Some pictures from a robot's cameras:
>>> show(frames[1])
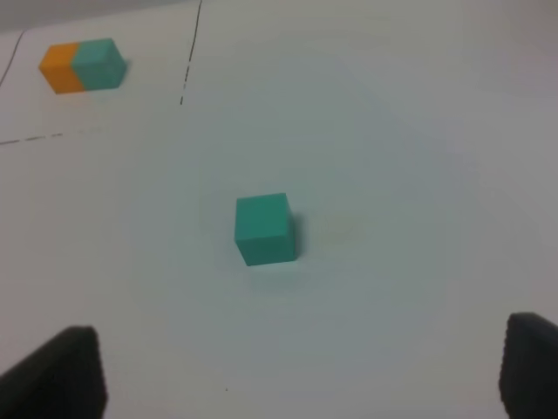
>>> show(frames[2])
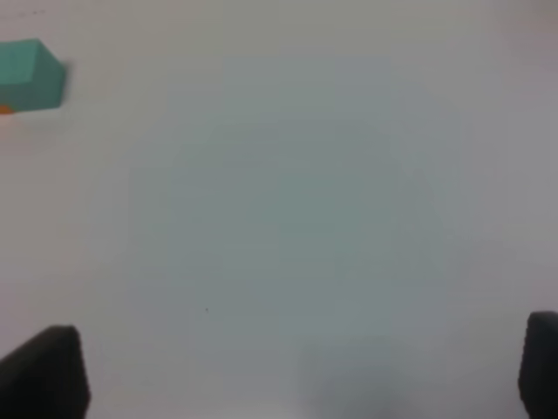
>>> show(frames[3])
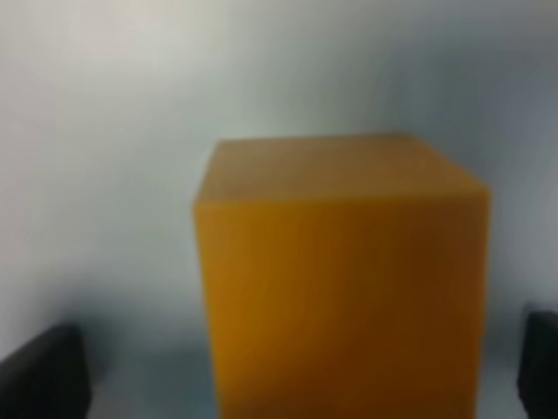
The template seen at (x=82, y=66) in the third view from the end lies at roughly 60.6 cm from the camera.
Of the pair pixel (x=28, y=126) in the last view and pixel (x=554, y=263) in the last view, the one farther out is pixel (x=554, y=263) in the last view.
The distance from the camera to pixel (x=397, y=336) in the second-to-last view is 33.6 cm.
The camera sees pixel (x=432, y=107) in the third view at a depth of 12.7 cm.
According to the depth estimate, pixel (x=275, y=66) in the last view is 12.1 cm from the camera.
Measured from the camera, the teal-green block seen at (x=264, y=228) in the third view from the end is 40.8 cm away.
